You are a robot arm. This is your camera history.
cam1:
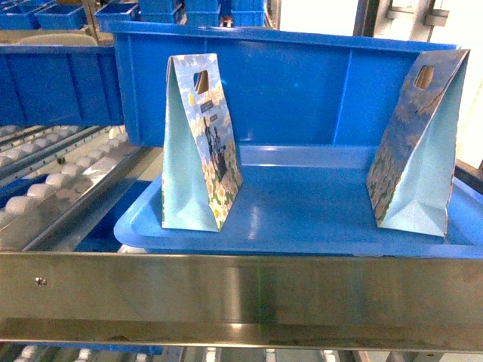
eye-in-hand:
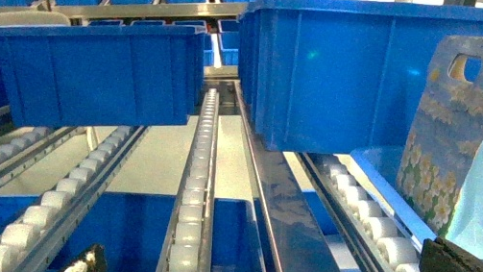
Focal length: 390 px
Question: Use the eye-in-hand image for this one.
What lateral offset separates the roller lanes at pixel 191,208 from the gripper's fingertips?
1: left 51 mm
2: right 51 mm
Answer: 1

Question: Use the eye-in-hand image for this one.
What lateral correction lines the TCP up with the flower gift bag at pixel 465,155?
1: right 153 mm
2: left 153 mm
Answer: 1

